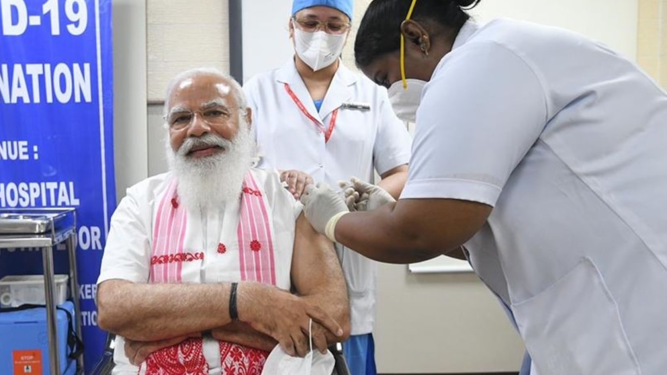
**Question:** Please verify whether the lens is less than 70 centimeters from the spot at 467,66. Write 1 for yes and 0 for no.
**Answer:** 0

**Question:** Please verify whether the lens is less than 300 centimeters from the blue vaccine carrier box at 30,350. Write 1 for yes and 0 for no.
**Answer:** 1

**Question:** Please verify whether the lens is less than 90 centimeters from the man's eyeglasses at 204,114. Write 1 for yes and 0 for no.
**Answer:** 0

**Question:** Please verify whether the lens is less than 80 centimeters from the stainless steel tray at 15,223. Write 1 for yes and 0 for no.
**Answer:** 0

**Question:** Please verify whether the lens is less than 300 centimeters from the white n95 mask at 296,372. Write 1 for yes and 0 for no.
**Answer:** 1

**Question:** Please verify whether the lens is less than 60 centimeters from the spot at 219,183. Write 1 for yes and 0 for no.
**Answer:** 0

